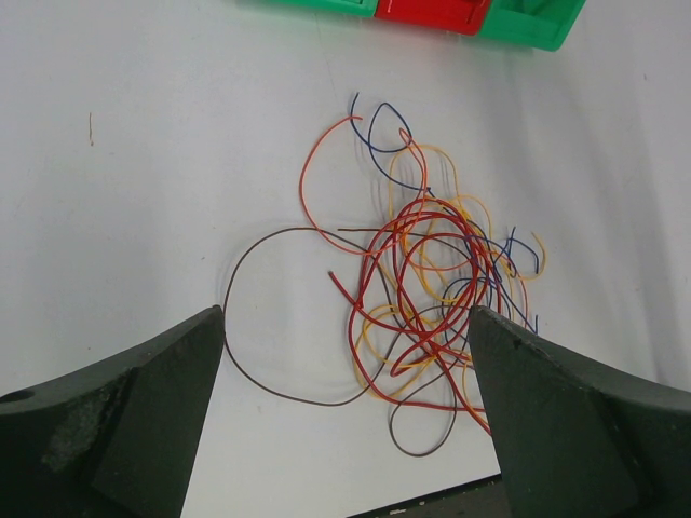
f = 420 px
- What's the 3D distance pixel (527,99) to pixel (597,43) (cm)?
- 17.6 cm
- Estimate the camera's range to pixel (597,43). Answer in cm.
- 56.1 cm
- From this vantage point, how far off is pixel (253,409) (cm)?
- 32.5 cm
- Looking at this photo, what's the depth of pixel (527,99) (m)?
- 0.492 m
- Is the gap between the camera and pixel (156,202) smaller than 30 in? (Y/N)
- Y
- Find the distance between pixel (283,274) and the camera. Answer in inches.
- 13.7 in
